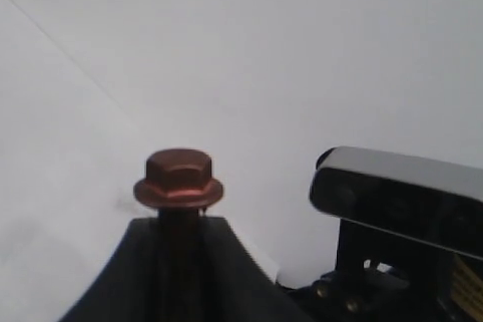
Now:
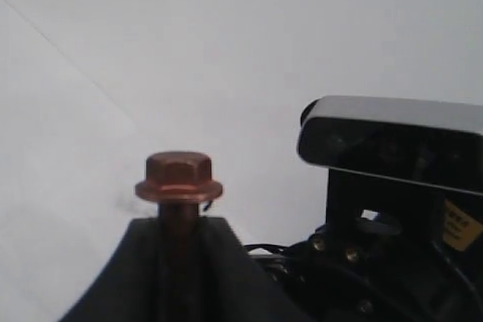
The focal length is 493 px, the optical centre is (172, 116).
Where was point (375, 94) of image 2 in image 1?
[382, 107]
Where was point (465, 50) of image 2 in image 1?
[472, 68]
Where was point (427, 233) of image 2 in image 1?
moved
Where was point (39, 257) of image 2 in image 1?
[58, 272]
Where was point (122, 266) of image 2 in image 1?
on the gripper
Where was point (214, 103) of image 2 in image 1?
[222, 110]
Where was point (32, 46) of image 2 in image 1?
[37, 46]
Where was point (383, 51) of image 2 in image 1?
[392, 65]
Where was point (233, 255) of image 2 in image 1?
on the gripper
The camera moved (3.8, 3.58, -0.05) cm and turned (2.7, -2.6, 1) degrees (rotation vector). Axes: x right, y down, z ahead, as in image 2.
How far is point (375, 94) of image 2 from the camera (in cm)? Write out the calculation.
In image 1: (382, 107)
Lens distortion: small
Corrected for the turn = (382, 107) rotated by (-2.7, 2.6, -1) degrees = (409, 126)
Shift in x = 409 - 375 = 34 px
Pixels from centre = 409 - 172 = 237 px
Depth = (focal length * move right - pixels from centre * move ahead) / shift = (493 * 3.8 - 237 * (-0.05)) / 34 = (1873.4 - (-11.85)) / 34 = 1885.25 / 34 = 55.4 cm
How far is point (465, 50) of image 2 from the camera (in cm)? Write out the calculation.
In image 1: (472, 68)
Lens distortion: small
Corrected for the turn = (472, 68) rotated by (-2.7, 2.6, -1) degrees = (502, 85)
Shift in x = 502 - 465 = 37 px
Pixels from centre = 502 - 172 = 330 px
Depth = (focal length * move right - pixels from centre * move ahead) / shift = (493 * 3.8 - 330 * (-0.05)) / 37 = (1873.4 - (-16.5)) / 37 = 1889.9 / 37 = 51.1 cm
